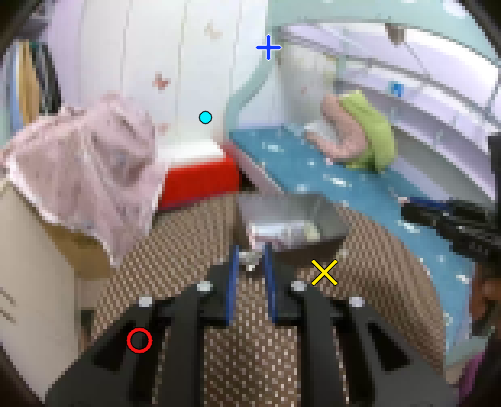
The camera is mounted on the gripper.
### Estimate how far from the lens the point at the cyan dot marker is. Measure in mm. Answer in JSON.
{"estimate_mm": 1336}

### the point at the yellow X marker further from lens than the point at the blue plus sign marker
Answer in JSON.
{"estimate": false}

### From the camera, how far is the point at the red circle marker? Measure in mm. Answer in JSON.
{"estimate_mm": 43}

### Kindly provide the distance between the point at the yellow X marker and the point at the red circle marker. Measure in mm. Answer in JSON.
{"estimate_mm": 268}

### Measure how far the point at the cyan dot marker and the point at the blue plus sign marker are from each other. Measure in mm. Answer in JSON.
{"estimate_mm": 764}

